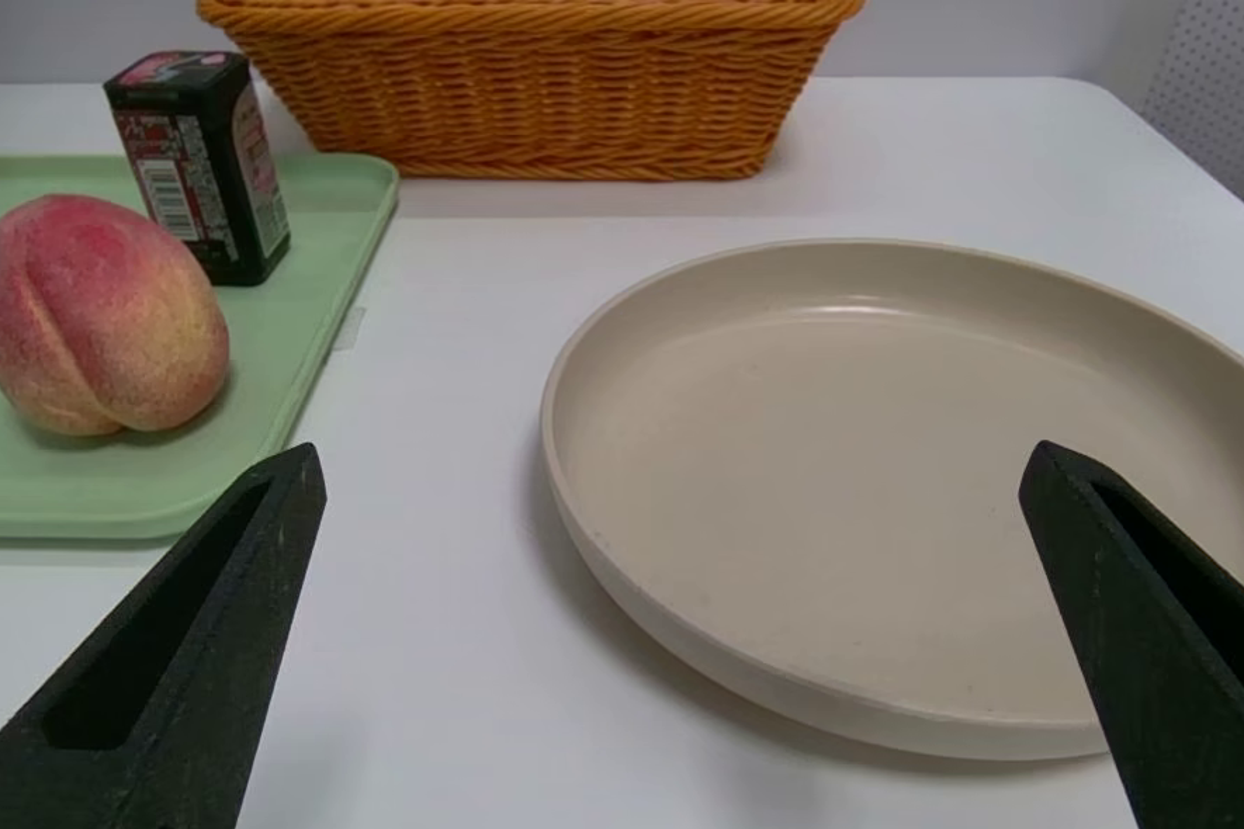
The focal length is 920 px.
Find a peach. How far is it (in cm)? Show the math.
Position in the image: (99, 328)
Edges: (99, 200), (99, 433)
Size in the image = 433 - 200 = 233 px
Physical size ~ 7.0 cm
Distance from the camera = focal length * physical size / size in the image = 920 * 7.0 / 233 = 27.6 cm
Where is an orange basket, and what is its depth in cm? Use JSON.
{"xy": [505, 89], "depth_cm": 41.5}
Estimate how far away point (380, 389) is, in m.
0.320
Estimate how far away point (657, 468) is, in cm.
27.2
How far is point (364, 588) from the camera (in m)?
0.247
